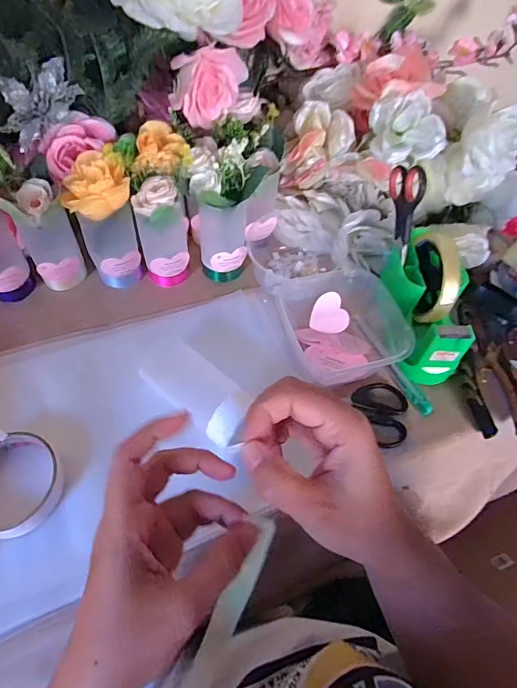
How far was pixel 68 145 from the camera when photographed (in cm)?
43.1

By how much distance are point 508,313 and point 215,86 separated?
0.385 meters

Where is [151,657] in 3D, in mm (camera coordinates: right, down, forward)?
(-51, 149, 216)

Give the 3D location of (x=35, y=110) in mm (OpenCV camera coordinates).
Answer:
(-222, -233, 421)

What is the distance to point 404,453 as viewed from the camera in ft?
1.401

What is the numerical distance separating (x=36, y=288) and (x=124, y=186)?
187 mm

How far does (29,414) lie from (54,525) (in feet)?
0.341

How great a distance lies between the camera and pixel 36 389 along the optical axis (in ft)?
1.402

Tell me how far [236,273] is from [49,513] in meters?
0.325

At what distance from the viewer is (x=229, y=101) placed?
450 mm

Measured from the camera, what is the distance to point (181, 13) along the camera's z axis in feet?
1.144

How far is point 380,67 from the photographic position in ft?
1.686

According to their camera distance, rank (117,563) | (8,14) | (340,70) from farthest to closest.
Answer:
1. (340,70)
2. (8,14)
3. (117,563)

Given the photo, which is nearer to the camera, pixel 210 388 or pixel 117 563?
pixel 117 563

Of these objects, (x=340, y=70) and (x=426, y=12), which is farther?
(x=426, y=12)

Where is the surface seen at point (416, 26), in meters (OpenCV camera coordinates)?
(0.230, -0.463, 0.632)

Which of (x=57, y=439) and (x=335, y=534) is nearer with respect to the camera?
(x=335, y=534)

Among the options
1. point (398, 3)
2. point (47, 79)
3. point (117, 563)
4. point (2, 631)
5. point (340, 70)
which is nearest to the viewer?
point (117, 563)

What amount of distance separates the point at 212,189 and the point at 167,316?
0.145 metres

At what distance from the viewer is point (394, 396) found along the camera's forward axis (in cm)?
45.8

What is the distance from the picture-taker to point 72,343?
46.9cm

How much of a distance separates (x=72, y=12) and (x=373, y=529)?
484mm

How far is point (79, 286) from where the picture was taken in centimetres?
53.2
